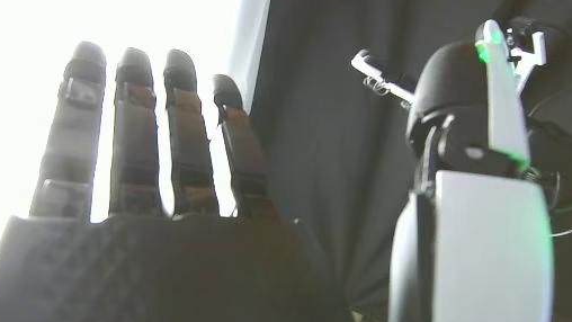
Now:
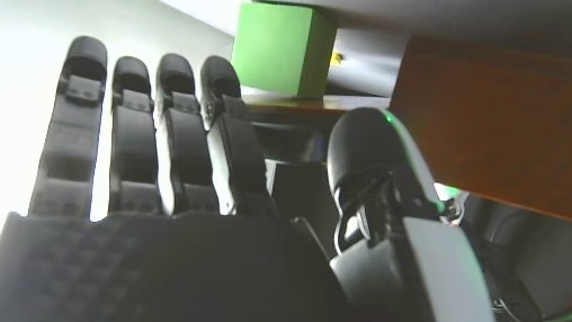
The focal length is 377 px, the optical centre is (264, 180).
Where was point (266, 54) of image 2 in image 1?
out of view
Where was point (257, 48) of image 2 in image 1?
out of view
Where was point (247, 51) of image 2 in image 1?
out of view
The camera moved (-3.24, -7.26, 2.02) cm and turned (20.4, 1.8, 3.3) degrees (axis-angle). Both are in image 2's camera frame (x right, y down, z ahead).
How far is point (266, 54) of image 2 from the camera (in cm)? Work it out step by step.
Same point in image 1: out of view, so can't triangulate
Depth ≈ 25.9 cm
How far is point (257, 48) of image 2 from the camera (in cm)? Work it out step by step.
Same point in image 1: out of view, so can't triangulate
Depth ≈ 26.2 cm
